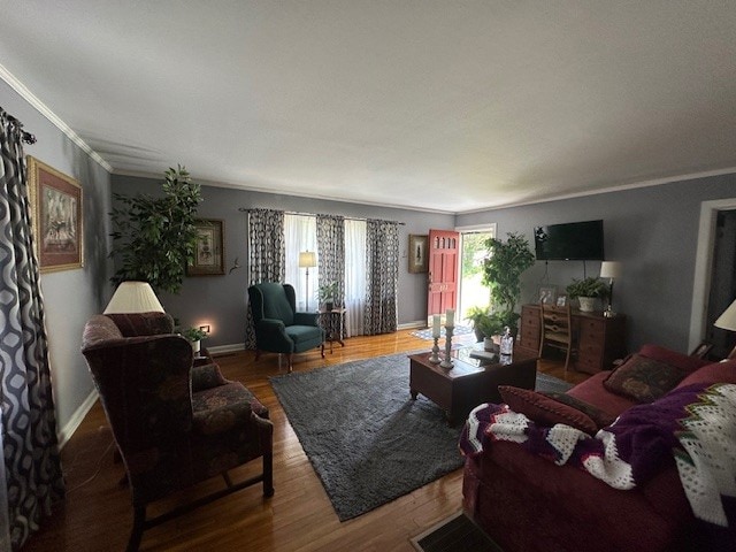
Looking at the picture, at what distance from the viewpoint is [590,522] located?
3.31 ft

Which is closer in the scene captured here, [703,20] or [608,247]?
[703,20]

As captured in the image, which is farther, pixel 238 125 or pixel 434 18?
pixel 238 125

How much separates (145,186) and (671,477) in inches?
196

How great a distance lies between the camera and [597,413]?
4.61ft

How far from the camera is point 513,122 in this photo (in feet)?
6.68

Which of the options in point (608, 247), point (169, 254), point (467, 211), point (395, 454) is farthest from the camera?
point (467, 211)

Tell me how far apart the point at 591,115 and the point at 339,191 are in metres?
3.11

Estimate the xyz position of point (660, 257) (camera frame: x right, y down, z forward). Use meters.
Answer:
(3.38, -0.22, 3.38)

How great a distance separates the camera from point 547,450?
1155 millimetres

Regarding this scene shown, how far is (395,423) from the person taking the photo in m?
2.50

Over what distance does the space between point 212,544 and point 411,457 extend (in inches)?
49.8

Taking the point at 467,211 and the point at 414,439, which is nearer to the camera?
the point at 414,439

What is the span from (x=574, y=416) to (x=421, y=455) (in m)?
1.21

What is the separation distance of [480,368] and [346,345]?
248 cm

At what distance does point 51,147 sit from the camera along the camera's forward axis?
211 centimetres

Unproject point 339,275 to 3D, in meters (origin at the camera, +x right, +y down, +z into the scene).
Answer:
(-0.47, -0.01, 4.88)

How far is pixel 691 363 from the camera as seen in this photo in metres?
2.18

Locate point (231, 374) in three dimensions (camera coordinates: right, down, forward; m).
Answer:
(-1.63, 1.17, 3.49)

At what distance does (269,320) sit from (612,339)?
13.8ft

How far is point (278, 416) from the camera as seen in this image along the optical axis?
2633 mm

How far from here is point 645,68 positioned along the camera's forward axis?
1.42 meters

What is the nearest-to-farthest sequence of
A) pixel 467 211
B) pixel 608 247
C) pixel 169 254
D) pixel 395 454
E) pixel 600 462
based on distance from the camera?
pixel 600 462 → pixel 395 454 → pixel 169 254 → pixel 608 247 → pixel 467 211
